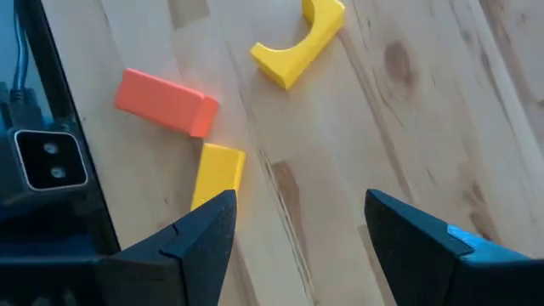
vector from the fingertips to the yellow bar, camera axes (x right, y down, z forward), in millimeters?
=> (-53, -4, 85)
